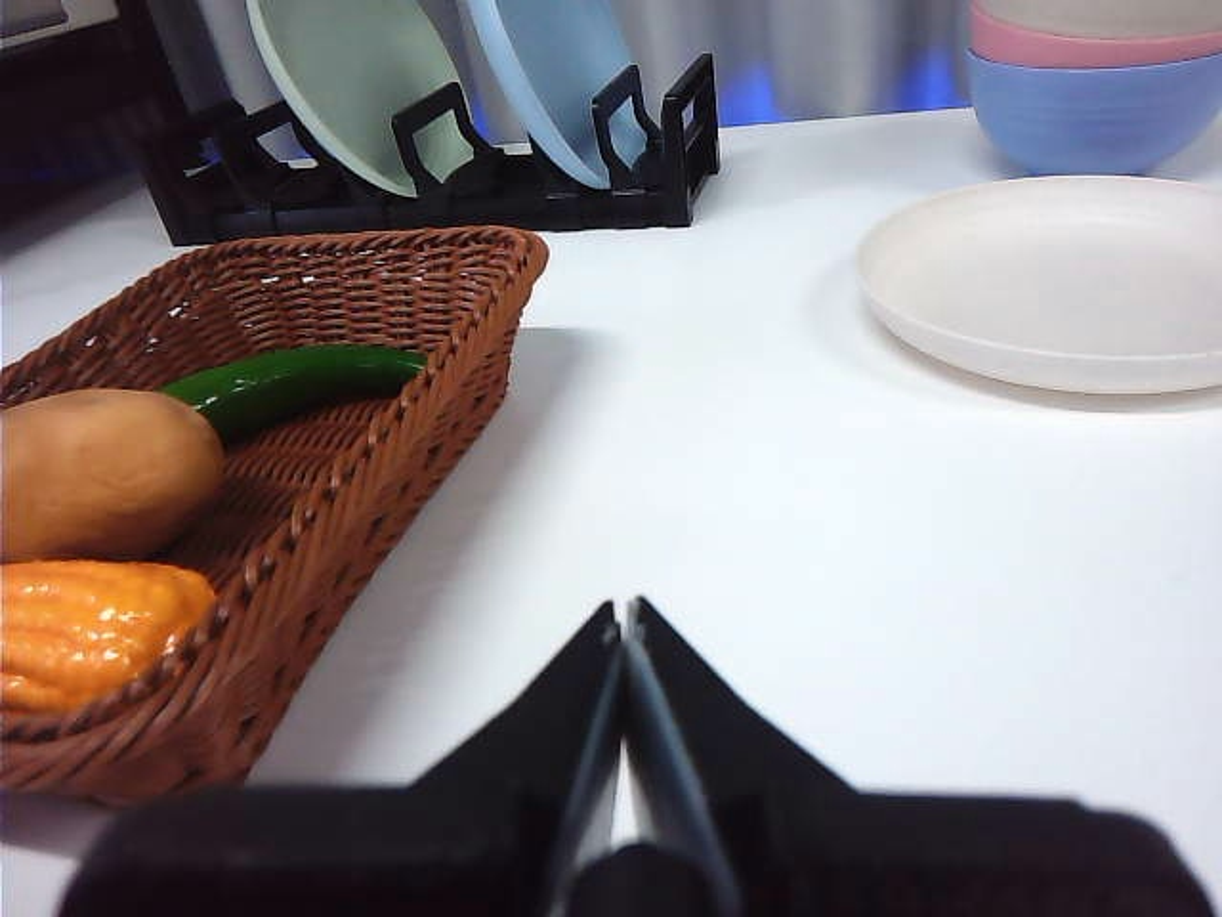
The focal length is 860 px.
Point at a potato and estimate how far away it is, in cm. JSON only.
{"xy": [96, 469], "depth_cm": 27.0}
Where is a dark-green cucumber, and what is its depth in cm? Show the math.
Location: (289, 383)
Endpoints: (288, 351), (306, 413)
Apparent span = sqrt((306 - 288)**2 + (413 - 351)**2) = 65 px
Real span ~ 2.8 cm
Depth = focal length * real span / apparent span = 860 * 2.8 / 65 = 37.0 cm
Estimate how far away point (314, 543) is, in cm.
23.7
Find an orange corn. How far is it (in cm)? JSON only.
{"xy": [86, 633], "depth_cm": 22.5}
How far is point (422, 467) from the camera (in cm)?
32.7
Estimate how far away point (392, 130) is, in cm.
63.7
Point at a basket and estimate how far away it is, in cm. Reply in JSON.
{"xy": [411, 335], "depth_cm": 42.4}
